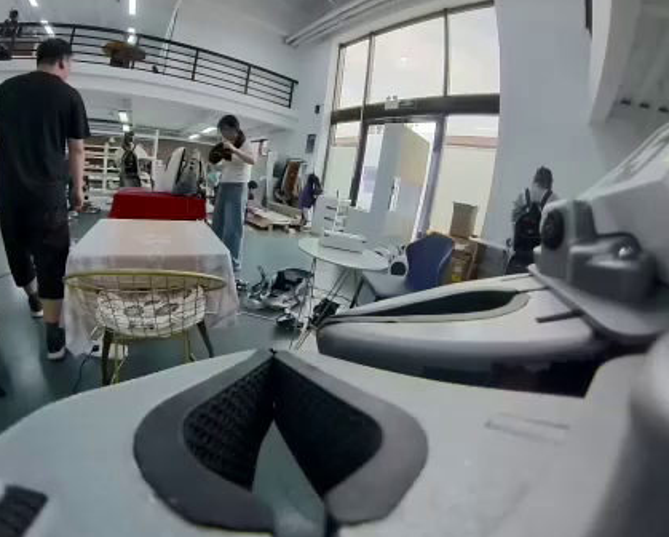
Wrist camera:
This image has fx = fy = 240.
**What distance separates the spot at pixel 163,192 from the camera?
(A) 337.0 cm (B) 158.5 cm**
(B)

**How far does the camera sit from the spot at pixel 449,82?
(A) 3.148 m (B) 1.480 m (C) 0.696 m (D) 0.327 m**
(A)

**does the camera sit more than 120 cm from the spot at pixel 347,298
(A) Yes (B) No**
(A)

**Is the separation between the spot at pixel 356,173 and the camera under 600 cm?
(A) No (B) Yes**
(B)

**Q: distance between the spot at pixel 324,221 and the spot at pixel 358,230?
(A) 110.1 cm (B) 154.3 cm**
(B)

